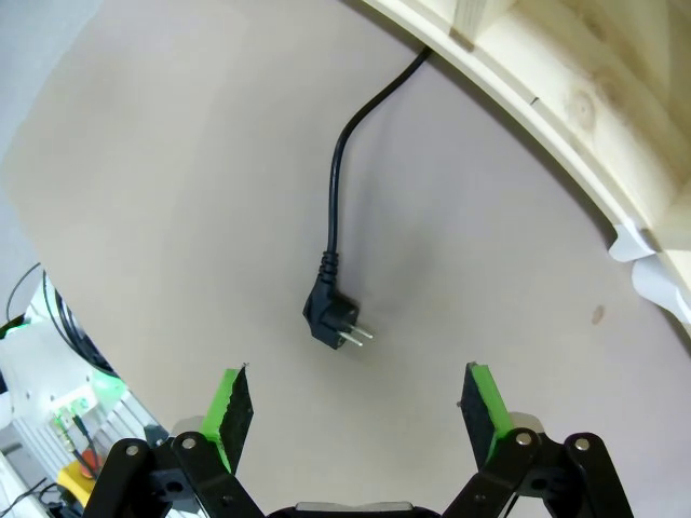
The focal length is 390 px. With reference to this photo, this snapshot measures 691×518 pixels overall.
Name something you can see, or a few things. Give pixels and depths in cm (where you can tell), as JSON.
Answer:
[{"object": "cable", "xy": [337, 173]}, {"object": "round black plug", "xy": [327, 321], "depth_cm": 27.8}]

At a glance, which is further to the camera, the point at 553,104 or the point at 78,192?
the point at 78,192

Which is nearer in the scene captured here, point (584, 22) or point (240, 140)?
point (584, 22)

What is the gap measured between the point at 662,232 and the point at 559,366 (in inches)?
5.44

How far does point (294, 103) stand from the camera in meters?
0.300

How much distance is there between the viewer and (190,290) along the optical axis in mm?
323

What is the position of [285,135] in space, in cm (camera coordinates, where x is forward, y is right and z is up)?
(30.3, -4.9, 10.7)

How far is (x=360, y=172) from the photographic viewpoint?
296 millimetres

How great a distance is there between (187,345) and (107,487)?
0.890 feet

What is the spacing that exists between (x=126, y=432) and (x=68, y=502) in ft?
0.599

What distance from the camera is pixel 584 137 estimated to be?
0.670 feet

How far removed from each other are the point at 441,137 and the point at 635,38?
17.8cm

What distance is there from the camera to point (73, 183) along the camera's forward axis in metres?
0.338

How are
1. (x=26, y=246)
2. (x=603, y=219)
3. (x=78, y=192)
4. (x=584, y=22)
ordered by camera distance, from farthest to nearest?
(x=26, y=246) → (x=78, y=192) → (x=603, y=219) → (x=584, y=22)

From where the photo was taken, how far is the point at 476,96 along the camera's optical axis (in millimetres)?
277

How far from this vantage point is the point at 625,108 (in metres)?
0.198

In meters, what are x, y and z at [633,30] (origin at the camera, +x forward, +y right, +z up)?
(0.189, 0.208, 0.172)

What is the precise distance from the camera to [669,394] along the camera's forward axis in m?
0.264
